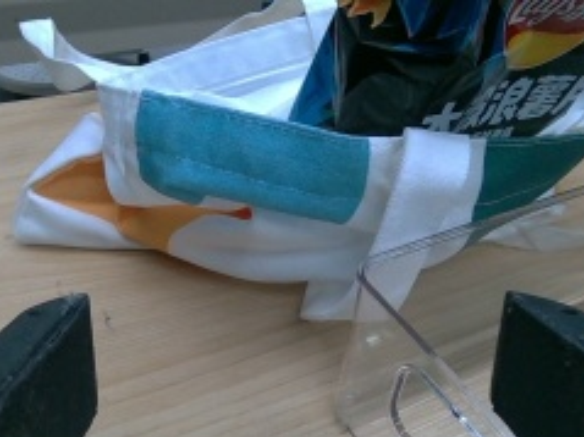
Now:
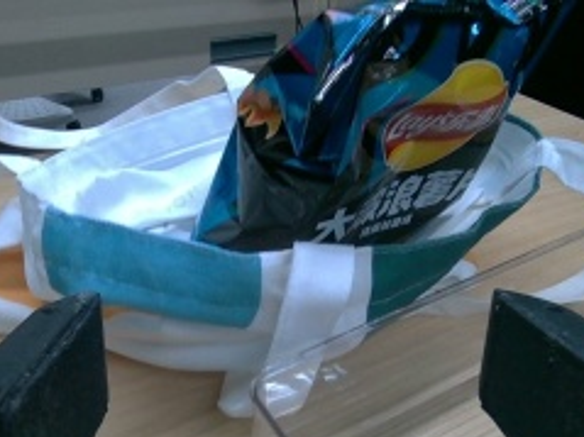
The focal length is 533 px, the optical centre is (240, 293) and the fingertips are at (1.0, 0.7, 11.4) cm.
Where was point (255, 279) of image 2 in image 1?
[362, 165]
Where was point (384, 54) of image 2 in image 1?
out of view
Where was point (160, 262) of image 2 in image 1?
[261, 145]
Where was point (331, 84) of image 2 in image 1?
out of view
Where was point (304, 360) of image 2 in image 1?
[411, 251]
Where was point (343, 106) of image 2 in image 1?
out of view
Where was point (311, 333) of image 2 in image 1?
[420, 224]
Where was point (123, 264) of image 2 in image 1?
[221, 149]
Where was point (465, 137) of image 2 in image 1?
out of view
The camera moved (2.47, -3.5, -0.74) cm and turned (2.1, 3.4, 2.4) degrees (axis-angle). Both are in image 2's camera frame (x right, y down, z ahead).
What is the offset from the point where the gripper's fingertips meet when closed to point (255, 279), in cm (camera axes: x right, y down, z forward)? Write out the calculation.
In image 1: (362, 165)
Lens distortion: small
With the camera's turn undone = (362, 165) rotated by (-2.1, -3.4, -2.4) degrees = (323, 183)
Parallax in y = 183 - 279 = -96 px
Pixels from centre = 183 - 293 = -110 px
Depth = (focal length * move down - pixels from centre * move ahead) / parallax = (533 * (-3.5) - (-110) * (-0.74)) / (-96) = (-1865.5 - 81.4) / (-96) = -1946.9 / (-96) = 20.3 cm
Right of the camera = (x - centre x) * depth / focal length = (255 - 240) * 20.3 / 533 = 0.6 cm
Down from the camera = (y - centre y) * depth / focal length = (279 - 293) * 20.3 / 533 = -0.5 cm
Offset = (right, down, depth) - fingertips = (0.6, -0.5, 20.3) - (1.0, 0.7, 11.4) = (-0.4, -1.2, 8.9) cm
Would closing now pinch that exact spot? no
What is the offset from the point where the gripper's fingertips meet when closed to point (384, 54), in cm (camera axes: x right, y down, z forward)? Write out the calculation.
In image 1: out of view, so can't triangulate
Depth by eye ~ 17.7 cm
Right of the camera = (x - centre x) * depth / focal length = (384 - 240) * 17.7 / 533 = 4.8 cm
Down from the camera = (y - centre y) * depth / focal length = (54 - 293) * 17.7 / 533 = -7.9 cm
Offset = (right, down, depth) - fingertips = (4.8, -7.9, 17.7) - (1.0, 0.7, 11.4) = (3.8, -8.6, 6.3) cm
Would closing now pinch that exact spot? no
